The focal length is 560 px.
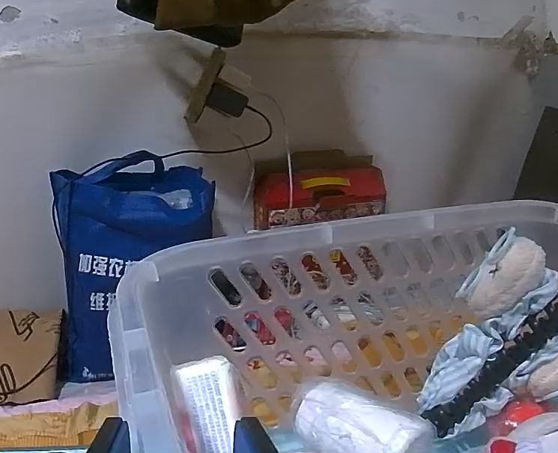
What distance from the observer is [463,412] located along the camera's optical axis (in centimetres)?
26.7

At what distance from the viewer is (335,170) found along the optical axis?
1.103m

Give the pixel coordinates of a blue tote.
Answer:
[128, 257]

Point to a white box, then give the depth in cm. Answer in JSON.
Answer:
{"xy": [207, 406], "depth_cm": 20.0}

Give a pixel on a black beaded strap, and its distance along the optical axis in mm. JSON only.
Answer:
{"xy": [517, 354], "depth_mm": 271}

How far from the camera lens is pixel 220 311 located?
277 mm

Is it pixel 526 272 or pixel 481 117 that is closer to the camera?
pixel 526 272

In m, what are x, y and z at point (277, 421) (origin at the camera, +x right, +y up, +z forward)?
(0.001, -0.103, 0.284)

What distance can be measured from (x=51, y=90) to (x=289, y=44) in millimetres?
433

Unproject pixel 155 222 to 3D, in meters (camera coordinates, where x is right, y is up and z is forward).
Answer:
(-0.189, 0.007, 0.844)

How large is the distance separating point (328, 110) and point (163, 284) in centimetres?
86.3

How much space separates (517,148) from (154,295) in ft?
4.072

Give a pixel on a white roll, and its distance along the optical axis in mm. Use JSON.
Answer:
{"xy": [360, 429], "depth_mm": 244}

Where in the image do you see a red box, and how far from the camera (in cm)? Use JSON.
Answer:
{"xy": [319, 201], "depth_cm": 106.2}

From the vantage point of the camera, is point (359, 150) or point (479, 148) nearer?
point (359, 150)

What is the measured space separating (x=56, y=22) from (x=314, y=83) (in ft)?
1.573

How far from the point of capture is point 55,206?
872 millimetres

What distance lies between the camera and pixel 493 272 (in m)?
0.280

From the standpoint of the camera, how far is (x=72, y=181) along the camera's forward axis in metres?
0.853

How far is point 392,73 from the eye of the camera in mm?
1100

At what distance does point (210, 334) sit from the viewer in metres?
0.276

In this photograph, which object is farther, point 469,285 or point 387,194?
point 387,194
